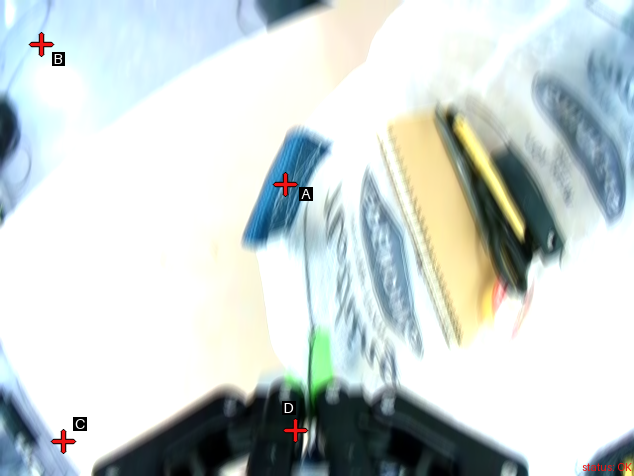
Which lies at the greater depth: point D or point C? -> point C
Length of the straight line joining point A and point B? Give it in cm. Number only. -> 207
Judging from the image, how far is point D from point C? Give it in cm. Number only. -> 47
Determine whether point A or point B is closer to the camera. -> point A
